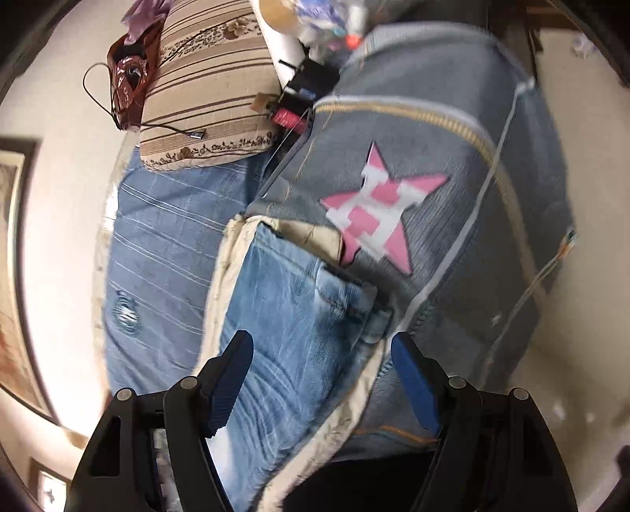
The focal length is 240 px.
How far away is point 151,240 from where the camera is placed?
542 mm

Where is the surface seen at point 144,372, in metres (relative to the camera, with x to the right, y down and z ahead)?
(-0.629, 0.375, 0.641)

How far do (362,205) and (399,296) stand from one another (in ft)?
0.239

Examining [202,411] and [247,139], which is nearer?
[202,411]

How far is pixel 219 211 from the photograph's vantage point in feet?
1.765

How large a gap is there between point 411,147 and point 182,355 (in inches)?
30.76

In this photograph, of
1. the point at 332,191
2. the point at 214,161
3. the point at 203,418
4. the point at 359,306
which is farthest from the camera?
the point at 214,161

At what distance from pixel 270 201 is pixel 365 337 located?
0.238 metres

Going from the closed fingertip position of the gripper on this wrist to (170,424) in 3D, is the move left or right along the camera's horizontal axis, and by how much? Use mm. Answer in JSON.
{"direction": "left", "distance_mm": 46}

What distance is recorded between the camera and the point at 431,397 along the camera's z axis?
0.070m

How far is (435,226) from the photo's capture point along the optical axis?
5.40 inches

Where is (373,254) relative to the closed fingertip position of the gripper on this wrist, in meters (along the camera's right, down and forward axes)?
(0.035, -0.046, 0.032)

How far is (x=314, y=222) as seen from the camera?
0.710ft

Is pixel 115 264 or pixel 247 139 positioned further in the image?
pixel 115 264

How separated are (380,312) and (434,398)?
8.2 cm

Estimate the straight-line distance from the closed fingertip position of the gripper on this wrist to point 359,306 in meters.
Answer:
0.034

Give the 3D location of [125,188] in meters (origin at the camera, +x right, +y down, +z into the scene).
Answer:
(-0.567, -0.234, 0.509)

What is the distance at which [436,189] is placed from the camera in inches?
5.38

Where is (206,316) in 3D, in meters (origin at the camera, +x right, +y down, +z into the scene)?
(-0.310, 0.131, 0.607)

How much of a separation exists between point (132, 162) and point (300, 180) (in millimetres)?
624

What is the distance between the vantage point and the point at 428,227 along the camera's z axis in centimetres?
13.9

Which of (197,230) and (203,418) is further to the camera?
(197,230)

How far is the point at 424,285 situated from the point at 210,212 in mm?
535

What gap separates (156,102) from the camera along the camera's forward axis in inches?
11.96

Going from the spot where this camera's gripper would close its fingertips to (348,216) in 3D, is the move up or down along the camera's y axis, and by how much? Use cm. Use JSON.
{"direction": "up", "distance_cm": 7.7}

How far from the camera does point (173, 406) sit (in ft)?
0.192

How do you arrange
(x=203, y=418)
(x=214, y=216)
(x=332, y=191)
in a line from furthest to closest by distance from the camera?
1. (x=214, y=216)
2. (x=332, y=191)
3. (x=203, y=418)
